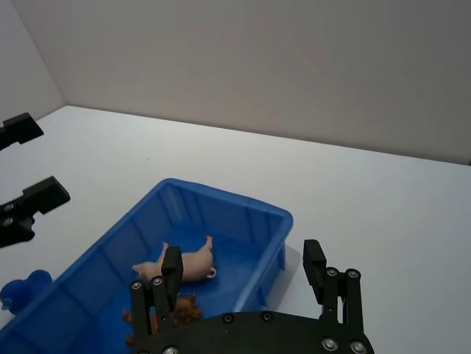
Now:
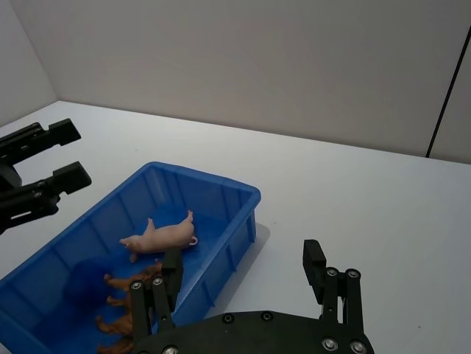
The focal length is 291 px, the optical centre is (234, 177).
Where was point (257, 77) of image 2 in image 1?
[278, 78]
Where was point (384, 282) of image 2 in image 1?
[442, 323]
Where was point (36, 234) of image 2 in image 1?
[45, 257]
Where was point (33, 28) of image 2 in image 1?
[38, 31]
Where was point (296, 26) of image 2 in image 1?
[324, 22]
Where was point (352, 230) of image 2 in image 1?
[396, 255]
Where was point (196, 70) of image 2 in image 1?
[210, 72]
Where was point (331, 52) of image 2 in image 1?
[364, 50]
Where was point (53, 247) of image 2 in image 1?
[62, 284]
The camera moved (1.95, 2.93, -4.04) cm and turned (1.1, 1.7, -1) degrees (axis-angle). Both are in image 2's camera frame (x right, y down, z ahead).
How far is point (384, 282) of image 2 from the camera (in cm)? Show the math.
In image 1: (442, 323)
Lens distortion: small
Without the rotation = (442, 323) rotated by (-1.1, -1.7, 1) degrees = (429, 331)
Shift in y = 331 - 282 = 49 px
Pixels from centre = 331 - 177 = 154 px
Depth = (focal length · move down - pixels from centre · move ahead) / shift = (291 · 2.93 - 154 · (-4.04)) / 49 = (852.63 - (-622.16)) / 49 = 1474.79 / 49 = 30.1 cm
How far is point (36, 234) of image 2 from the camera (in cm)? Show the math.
In image 1: (45, 257)
Lens distortion: small
Without the rotation = (45, 257) rotated by (-1.1, -1.7, 1) degrees = (30, 261)
Shift in y = 261 - 234 = 27 px
Pixels from centre = 261 - 177 = 84 px
Depth = (focal length · move down - pixels from centre · move ahead) / shift = (291 · 2.93 - 84 · (-4.04)) / 27 = (852.63 - (-339.36)) / 27 = 1191.99 / 27 = 44.1 cm
